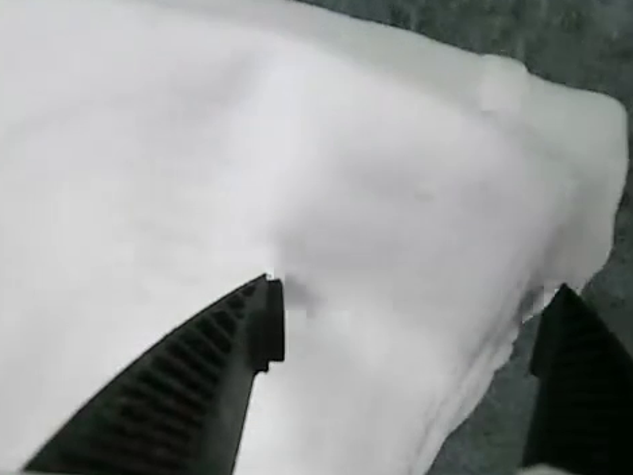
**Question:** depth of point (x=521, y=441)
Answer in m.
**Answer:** around 0.170 metres

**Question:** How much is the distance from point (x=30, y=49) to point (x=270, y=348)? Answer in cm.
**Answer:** around 8.1 centimetres

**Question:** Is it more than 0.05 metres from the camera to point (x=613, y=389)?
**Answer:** yes

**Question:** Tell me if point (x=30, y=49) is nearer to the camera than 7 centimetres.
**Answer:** no

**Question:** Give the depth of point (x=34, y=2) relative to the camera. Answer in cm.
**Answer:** around 12.8 centimetres

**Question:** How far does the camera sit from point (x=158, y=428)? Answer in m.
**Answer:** around 0.091 metres

